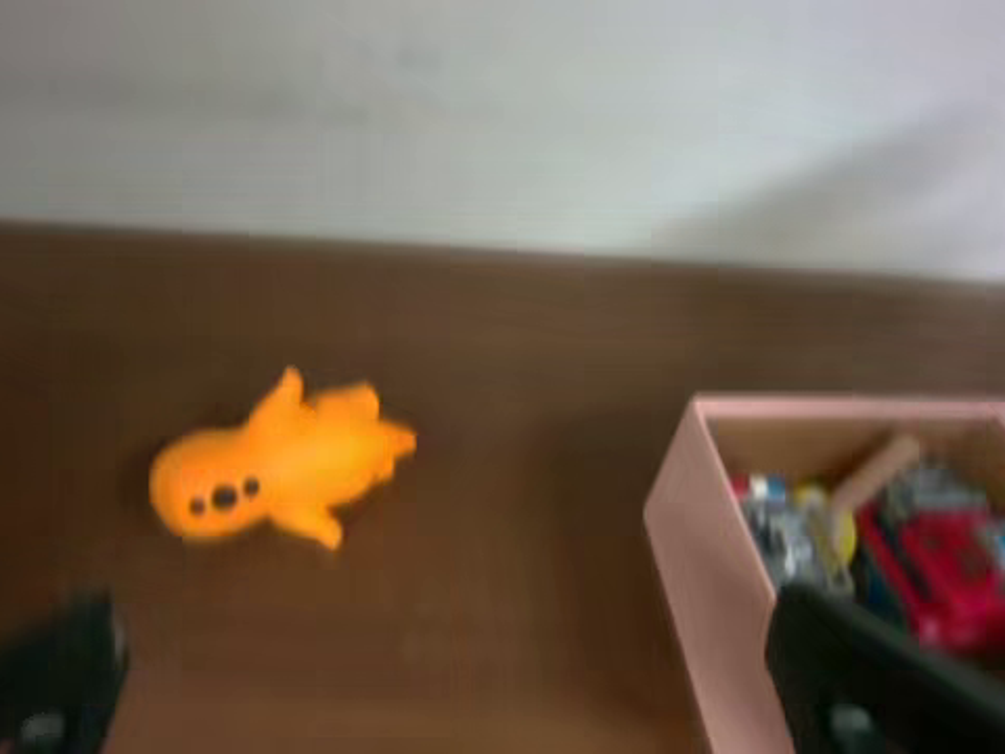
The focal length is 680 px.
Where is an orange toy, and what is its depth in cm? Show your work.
Pixel: (289, 468)
Opposite edges: (187, 539), (378, 414)
Apparent size = √((378 - 187)² + (539 - 414)²) = 228 px
Actual size ≈ 12.7 cm
Distance = focal length · actual size / apparent size = 680 · 12.7 / 228 = 37.9 cm
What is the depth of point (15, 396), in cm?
47.7
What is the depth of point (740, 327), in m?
0.587
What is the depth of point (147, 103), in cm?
56.6
